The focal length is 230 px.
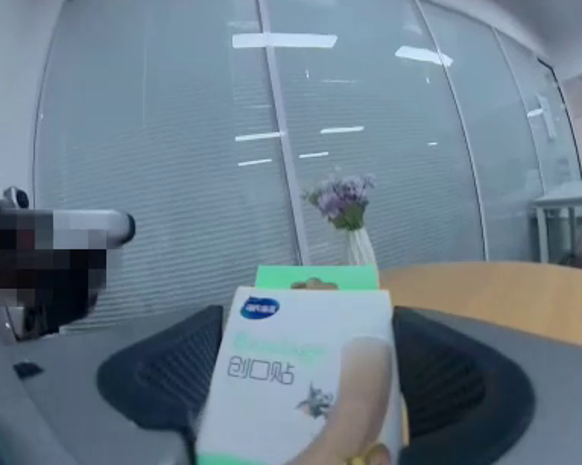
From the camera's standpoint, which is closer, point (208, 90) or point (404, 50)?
point (208, 90)

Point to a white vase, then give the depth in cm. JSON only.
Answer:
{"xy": [363, 248], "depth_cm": 50.1}

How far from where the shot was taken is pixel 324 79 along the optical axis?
877 mm

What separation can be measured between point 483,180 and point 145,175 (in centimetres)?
176.2

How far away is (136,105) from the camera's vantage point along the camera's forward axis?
746mm

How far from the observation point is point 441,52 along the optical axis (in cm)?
101.3

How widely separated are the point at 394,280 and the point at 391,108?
81.1cm

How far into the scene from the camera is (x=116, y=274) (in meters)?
0.77

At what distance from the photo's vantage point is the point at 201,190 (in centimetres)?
82.4

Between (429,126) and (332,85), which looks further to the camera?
(429,126)

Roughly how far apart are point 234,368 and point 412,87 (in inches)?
54.36

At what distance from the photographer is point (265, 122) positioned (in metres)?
0.85

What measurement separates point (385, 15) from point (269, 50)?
31.69 inches

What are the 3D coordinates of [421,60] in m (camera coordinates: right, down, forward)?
(0.760, -0.986, 0.984)

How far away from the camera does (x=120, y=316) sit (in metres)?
0.78

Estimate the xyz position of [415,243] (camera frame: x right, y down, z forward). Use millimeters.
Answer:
(588, 66, 1006)

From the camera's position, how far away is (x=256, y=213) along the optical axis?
86.9 cm
